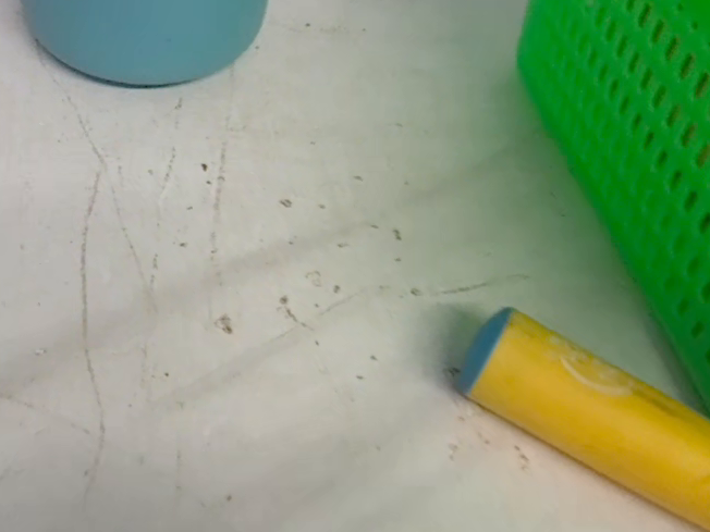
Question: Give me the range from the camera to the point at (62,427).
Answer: 18.0 centimetres

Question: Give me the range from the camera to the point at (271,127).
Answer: 27.2 centimetres

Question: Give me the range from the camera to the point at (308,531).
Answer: 18.4 centimetres

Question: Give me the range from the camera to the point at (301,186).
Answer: 25.6 centimetres

